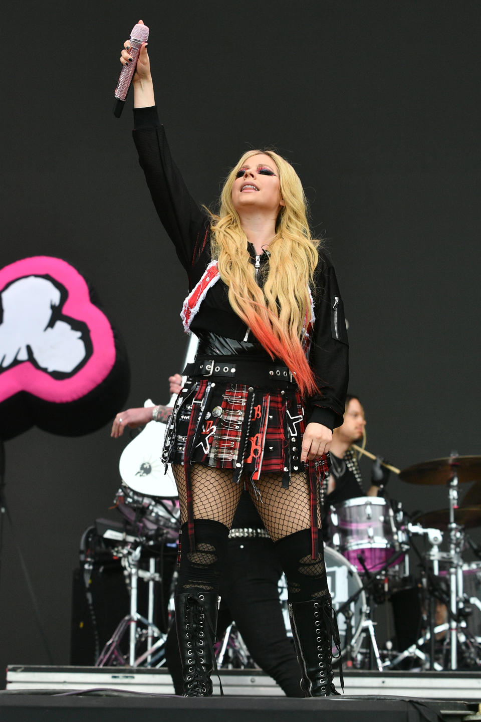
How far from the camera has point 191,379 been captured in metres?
4.04

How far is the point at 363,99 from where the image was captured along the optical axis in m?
9.62

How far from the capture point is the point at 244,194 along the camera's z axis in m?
4.27

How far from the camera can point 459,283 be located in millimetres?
9711

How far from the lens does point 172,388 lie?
647 centimetres

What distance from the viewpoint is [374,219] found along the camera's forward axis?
973 cm

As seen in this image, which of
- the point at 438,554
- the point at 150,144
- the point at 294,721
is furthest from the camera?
the point at 438,554

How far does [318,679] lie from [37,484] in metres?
5.76

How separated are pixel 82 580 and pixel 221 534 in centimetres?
523

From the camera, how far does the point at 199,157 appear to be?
31.7ft

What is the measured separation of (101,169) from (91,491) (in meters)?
1.88

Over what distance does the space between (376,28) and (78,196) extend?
6.53 feet

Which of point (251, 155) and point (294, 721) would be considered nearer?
point (294, 721)

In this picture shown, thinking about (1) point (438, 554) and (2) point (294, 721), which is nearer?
(2) point (294, 721)

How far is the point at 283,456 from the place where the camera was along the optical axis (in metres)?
3.82

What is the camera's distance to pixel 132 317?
31.4ft

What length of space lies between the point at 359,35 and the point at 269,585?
5.07 metres

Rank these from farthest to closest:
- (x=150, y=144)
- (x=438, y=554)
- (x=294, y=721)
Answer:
(x=438, y=554), (x=150, y=144), (x=294, y=721)

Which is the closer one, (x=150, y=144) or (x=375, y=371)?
(x=150, y=144)

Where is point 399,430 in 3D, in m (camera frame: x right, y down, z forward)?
(0.95, 0.42, 9.77)

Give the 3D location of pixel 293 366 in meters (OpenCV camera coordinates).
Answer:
(0.13, 0.01, 3.93)

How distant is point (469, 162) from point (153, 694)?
276 inches

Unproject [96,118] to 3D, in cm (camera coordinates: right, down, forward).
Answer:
(-84, -141, 952)
